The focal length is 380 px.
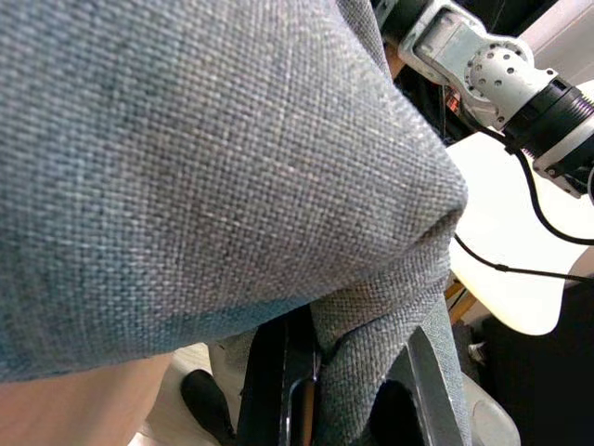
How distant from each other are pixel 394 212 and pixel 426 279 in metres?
0.01

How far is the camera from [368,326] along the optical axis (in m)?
0.06

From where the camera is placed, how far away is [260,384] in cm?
6.3

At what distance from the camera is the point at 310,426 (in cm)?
6.2

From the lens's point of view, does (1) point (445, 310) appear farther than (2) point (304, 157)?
Yes

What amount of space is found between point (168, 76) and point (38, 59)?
0.053 feet

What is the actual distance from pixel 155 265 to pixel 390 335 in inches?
1.48

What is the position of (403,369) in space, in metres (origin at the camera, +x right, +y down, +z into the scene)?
(0.017, 0.025, 0.063)

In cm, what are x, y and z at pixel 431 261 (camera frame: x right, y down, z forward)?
(2.1, 0.6, 6.1)

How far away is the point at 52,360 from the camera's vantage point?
60mm

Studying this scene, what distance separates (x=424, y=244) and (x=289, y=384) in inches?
1.24

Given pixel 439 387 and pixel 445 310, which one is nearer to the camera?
pixel 439 387

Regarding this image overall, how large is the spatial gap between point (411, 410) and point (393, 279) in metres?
0.02

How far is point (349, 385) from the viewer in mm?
60

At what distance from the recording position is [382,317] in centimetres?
6.2

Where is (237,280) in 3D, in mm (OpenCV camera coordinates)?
(-9, 9, 56)

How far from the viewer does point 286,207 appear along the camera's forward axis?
0.05 m

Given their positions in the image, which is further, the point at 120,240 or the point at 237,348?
the point at 237,348

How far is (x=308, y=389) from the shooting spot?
0.06 meters

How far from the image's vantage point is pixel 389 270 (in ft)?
0.20
